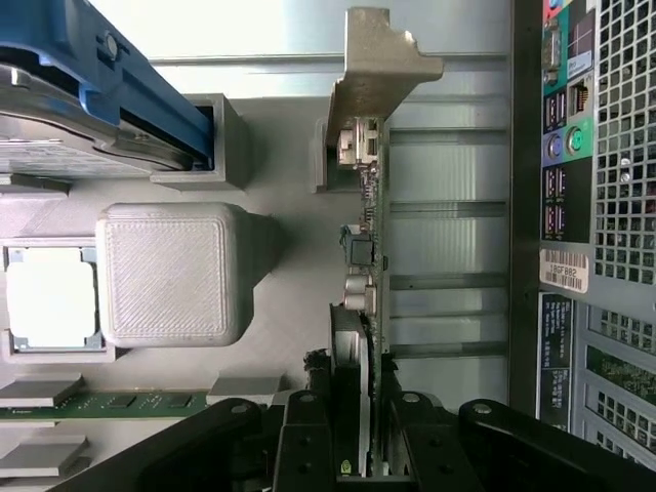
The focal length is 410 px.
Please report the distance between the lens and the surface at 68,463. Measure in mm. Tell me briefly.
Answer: Maybe 208 mm.
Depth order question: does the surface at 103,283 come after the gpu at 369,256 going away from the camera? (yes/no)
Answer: no
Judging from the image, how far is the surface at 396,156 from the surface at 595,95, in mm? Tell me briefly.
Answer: I'd say 92 mm.
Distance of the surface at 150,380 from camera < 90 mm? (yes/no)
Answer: no
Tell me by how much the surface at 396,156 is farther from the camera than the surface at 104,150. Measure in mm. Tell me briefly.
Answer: My estimate is 94 mm.
